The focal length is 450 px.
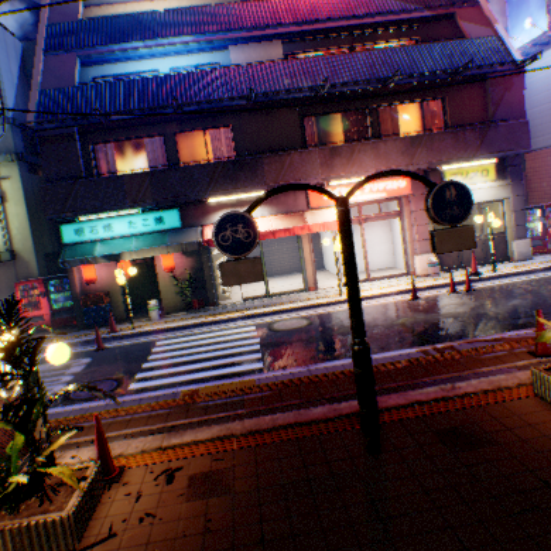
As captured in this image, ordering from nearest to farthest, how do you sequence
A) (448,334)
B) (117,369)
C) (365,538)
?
(365,538) < (448,334) < (117,369)

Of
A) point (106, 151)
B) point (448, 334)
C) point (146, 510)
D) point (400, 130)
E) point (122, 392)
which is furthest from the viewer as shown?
point (400, 130)

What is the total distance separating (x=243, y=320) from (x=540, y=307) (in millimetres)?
8992

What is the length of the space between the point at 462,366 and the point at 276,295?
10418 millimetres

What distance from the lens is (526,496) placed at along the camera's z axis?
4598 mm

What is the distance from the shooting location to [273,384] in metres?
8.90

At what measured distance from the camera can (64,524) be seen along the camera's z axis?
15.1 ft

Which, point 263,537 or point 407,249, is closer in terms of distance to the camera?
point 263,537

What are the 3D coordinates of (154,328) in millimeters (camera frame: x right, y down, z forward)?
(-4151, 1780, 15596)

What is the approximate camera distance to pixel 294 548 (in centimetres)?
435

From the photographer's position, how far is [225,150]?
17451 mm

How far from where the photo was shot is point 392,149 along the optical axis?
16.3 metres

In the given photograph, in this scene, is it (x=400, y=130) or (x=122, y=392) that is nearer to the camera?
(x=122, y=392)

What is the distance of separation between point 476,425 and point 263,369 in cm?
538

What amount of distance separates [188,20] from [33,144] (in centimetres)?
787

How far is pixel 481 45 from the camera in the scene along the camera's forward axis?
16.9m

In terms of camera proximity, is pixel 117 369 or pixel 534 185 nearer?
pixel 117 369

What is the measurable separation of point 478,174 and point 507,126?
1996mm

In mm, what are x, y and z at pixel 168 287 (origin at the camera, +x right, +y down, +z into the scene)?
(-4251, 435, 18012)

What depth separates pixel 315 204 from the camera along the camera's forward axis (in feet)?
56.9

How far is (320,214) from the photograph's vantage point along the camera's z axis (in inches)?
680

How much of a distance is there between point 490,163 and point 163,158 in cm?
1282

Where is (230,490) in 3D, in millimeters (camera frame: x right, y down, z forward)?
(-521, 2498, 5391)
